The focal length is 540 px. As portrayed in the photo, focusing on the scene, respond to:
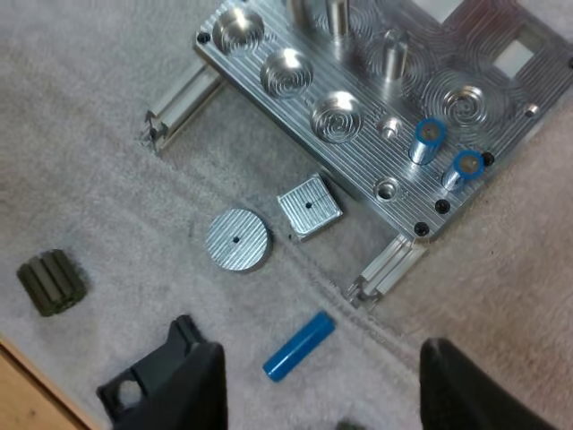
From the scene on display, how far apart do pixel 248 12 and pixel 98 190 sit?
19.9 cm

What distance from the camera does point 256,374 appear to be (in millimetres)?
441

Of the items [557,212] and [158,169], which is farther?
[158,169]

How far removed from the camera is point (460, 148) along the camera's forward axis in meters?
0.39

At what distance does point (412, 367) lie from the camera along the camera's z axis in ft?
1.40

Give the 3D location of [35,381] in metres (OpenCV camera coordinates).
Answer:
(-0.217, 0.132, 0.462)

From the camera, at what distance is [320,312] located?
1.425 ft

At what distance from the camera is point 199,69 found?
1.518 feet

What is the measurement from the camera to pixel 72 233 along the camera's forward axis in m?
0.48

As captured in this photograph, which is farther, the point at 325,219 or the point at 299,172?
the point at 299,172

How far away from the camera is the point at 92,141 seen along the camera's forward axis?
48.8cm

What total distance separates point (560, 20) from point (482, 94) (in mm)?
129

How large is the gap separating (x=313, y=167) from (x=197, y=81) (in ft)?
0.40

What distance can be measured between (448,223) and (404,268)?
0.168 feet

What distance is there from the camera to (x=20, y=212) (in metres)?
0.48

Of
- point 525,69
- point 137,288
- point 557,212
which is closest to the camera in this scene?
point 525,69

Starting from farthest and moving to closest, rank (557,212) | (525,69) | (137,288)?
(137,288)
(557,212)
(525,69)

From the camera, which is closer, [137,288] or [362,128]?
[362,128]

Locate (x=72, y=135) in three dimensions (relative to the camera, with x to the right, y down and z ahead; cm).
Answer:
(-19.7, -7.9, 49.1)

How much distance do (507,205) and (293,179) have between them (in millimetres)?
174

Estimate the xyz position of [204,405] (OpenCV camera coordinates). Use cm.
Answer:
(-1.5, 3.0, 9.1)

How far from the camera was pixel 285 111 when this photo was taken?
414 mm

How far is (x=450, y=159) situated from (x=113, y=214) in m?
0.28
